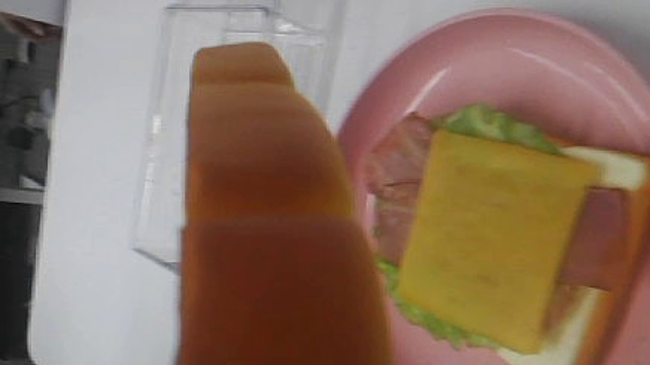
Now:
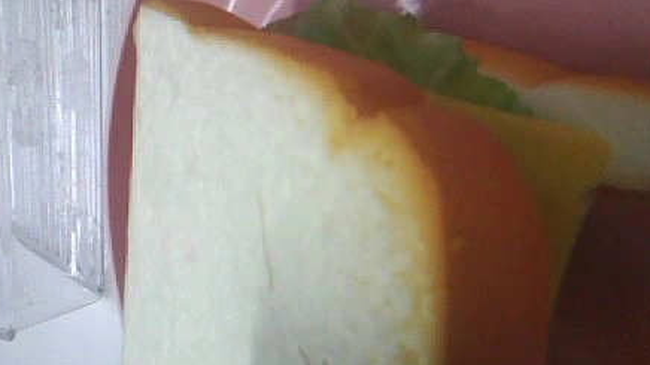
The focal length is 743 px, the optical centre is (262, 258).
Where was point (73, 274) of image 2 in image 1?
hidden
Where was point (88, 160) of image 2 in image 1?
hidden
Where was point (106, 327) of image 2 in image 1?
hidden
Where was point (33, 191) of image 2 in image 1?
hidden
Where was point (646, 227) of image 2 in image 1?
[610, 199]
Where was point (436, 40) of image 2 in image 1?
[525, 125]
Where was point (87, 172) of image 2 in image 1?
hidden
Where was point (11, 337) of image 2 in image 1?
hidden
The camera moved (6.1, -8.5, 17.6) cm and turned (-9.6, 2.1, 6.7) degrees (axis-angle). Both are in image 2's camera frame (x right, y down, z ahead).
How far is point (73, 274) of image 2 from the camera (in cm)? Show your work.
In image 1: hidden, so can't triangulate
Depth by eye: about 34.8 cm
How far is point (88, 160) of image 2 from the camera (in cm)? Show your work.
In image 1: hidden, so can't triangulate
Depth by eye: about 31.9 cm
